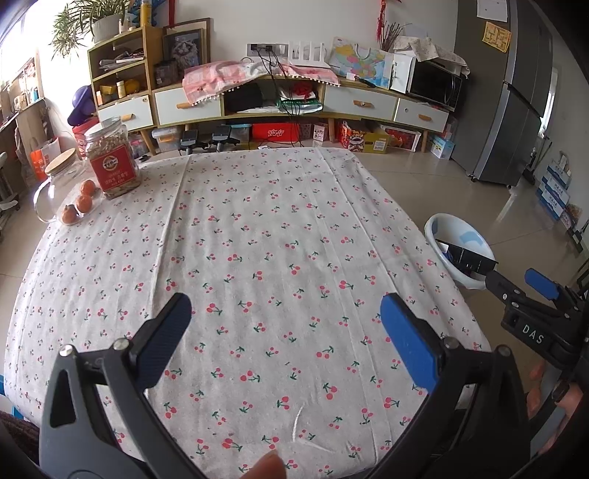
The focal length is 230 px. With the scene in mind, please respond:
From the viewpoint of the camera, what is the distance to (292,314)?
23.7cm

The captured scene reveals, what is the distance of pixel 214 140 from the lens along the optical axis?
1.078 metres

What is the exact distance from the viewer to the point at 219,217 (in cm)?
34.1

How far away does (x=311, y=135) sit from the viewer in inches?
52.39

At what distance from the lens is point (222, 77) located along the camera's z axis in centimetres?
92.1

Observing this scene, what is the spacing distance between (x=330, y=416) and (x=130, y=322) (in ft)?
0.779

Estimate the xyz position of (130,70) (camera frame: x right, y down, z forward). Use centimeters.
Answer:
(-96.1, -100.3, 88.1)

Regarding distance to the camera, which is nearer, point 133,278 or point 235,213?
point 133,278

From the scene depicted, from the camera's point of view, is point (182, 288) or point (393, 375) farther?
point (182, 288)

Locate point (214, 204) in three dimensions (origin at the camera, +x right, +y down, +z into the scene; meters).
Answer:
(-0.116, -0.045, 0.363)

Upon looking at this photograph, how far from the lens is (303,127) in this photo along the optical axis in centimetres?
127.9

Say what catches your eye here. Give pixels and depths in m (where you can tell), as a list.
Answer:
- red-labelled jar [112,162]: 0.323 m
- wooden lid [60,161]
- cherry-print tablecloth [257,228]: 0.327 m

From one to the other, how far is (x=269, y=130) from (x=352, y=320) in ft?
4.004

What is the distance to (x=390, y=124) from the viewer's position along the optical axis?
4.157 feet

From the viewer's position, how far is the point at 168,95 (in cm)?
91.4

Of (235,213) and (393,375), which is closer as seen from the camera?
(393,375)

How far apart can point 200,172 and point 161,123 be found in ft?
3.020

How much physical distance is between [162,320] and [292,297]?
187mm
